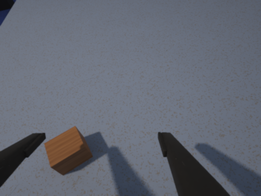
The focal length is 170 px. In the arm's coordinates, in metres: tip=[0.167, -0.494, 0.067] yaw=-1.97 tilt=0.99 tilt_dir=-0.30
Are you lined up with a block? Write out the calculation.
Block: at (67, 151)
Where the gripper would land, going straight down: (115, 159)
Gap right in the image ≈ -0.033 m
Gap up in the image ≈ 0.000 m
Image right, in the arm's axes = (cos(yaw), sin(yaw)) = (cos(-1.97), sin(-1.97)) = (-0.389, -0.921)
Image up, in the arm's axes = (-sin(yaw), cos(yaw)) = (0.921, -0.389)
Move = gap right * image right + gap up * image up = -0.033 * (-0.389, -0.921) + 0.000 * (0.921, -0.389) = (0.013, 0.030) m
New position = tip + move = (0.167, -0.494) + (0.013, 0.030) = (0.180, -0.464) m
Length of the move = sqrt(0.013^2 + 0.030^2) = 0.033 m
Lined up (within 0.02 m)? 0.033 >= 0.02, so no
